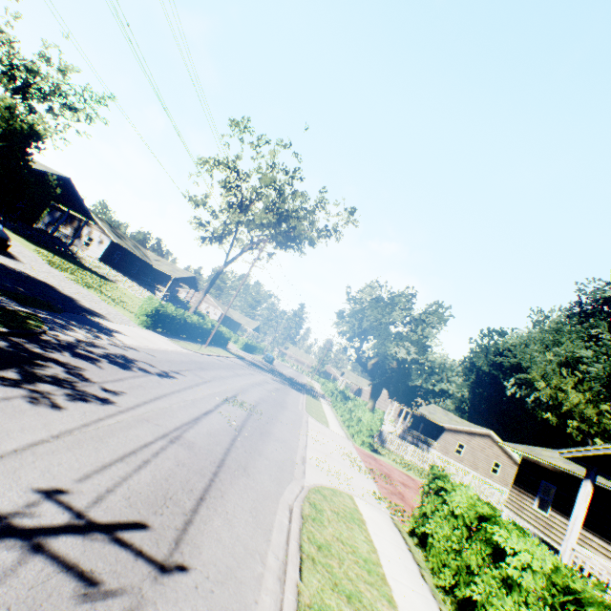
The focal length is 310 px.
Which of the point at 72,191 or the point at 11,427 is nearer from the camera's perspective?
the point at 11,427

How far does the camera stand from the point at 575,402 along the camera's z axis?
37031 millimetres

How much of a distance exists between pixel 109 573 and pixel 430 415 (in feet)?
144

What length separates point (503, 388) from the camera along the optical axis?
53469 mm

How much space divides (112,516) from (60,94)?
55627 millimetres

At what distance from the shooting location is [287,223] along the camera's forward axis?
105ft

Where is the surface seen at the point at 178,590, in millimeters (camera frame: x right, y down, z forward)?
(-1520, 3400, 3645)

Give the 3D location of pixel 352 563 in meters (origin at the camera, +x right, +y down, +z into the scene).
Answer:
(0.92, 5.01, 5.92)

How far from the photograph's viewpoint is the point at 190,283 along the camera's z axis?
56938 millimetres

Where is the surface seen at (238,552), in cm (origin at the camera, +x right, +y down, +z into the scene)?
(-106, 387, 479)

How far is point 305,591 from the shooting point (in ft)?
14.9

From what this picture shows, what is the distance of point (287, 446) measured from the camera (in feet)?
37.9

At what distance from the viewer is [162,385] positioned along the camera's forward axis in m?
11.0

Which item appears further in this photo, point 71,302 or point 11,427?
point 71,302

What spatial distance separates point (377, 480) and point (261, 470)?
7.85 metres

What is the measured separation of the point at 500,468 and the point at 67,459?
49.2 meters

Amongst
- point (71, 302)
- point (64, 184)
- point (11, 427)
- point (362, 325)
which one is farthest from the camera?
point (64, 184)

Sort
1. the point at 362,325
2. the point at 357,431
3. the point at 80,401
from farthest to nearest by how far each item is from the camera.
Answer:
the point at 362,325, the point at 357,431, the point at 80,401

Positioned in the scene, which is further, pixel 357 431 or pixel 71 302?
pixel 357 431

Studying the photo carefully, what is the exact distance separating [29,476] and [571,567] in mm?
8270

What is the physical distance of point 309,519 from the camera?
6738mm

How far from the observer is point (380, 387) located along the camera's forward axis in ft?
94.1

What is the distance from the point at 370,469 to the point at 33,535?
47.1ft
